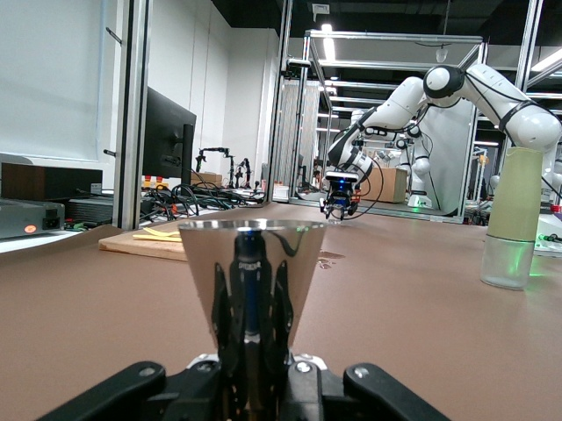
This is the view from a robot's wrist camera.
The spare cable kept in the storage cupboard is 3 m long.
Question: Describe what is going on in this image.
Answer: A gripper holds a shiny metal cup over a brown-covered table in a robotics lab, with a white robot arm, a monitor and metal framing in the background.

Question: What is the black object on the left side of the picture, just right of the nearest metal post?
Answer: A computer monitor

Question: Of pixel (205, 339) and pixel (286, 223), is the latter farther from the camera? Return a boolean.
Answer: False

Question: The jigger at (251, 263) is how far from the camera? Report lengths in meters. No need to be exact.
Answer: Depth: 0.09 meters.

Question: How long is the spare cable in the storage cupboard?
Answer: 3 m

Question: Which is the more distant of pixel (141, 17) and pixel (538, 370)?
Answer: Farther: pixel (141, 17)

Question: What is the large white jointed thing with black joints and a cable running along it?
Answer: It is a robot arm.

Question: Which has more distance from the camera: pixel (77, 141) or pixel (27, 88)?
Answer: pixel (77, 141)

